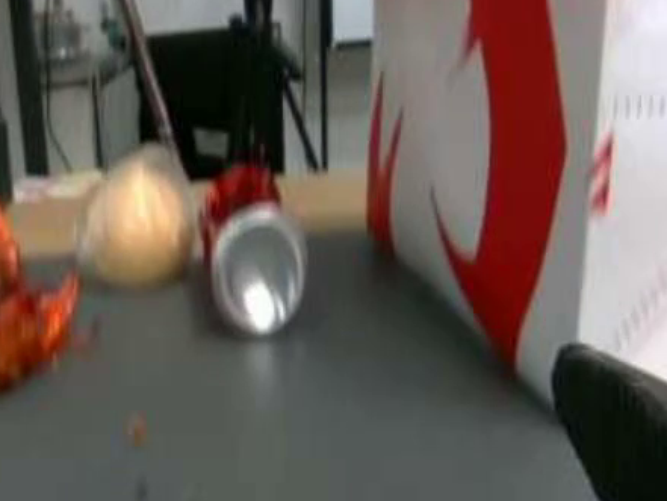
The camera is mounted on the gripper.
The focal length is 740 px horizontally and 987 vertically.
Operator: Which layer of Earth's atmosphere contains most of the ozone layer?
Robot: The stratosphere
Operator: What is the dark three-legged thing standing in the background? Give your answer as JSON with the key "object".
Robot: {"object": "tripod"}
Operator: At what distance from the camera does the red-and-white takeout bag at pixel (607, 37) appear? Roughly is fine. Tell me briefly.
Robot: It's 297 mm away.
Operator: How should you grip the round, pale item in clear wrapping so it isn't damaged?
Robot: Gently, with light pressure around its sides
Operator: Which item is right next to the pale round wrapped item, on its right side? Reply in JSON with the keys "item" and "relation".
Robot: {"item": "red and silver can", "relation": "right of the pale round wrapped item"}
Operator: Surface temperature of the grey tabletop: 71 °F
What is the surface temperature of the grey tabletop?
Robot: 71 °F
